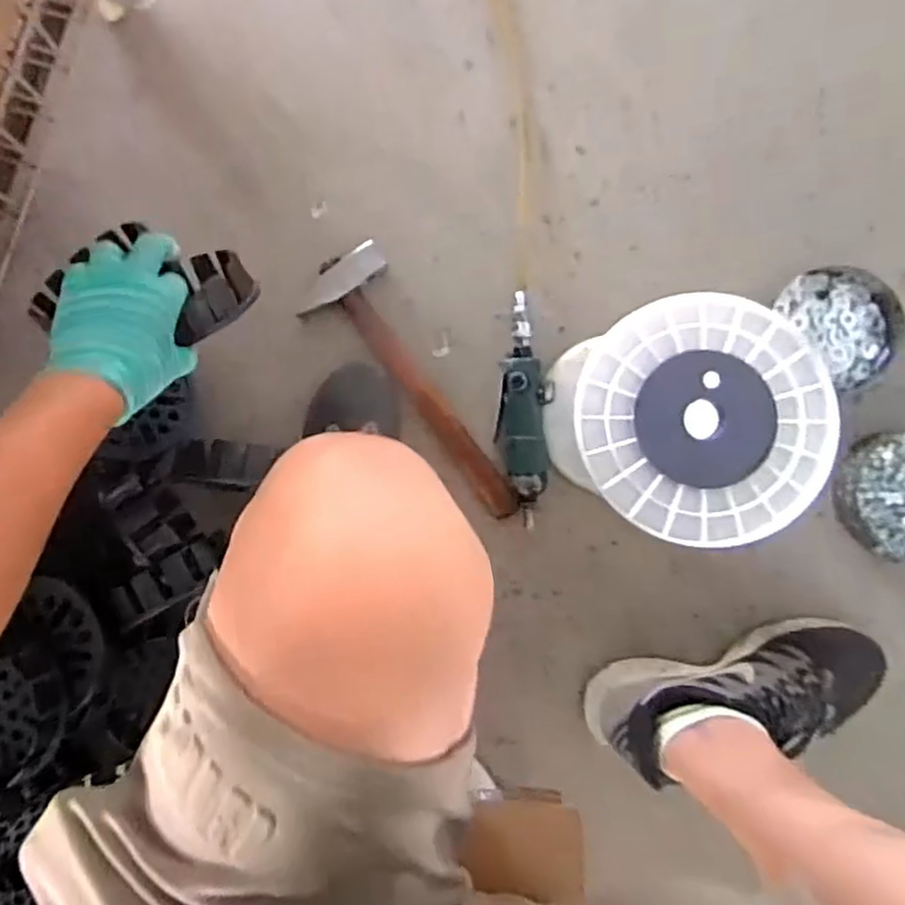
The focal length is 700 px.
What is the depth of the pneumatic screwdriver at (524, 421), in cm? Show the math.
Opposite edges: (515, 289), (527, 526)
Actual size across the line of sight ≈ 25.7 cm
Apparent size = √((527 − 515)² + (526 − 289)²) = 237 px
Depth = focal length × actual size / apparent size = 700 × 25.7 / 237 = 75.9 cm
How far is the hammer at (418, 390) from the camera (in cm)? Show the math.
Opposite edges: (347, 251), (497, 518)
Actual size across the line of sight ≈ 34.0 cm
Apparent size = √((497 − 347)² + (518 − 251)²) = 306 px
Depth = focal length × actual size / apparent size = 700 × 34.0 / 306 = 77.8 cm
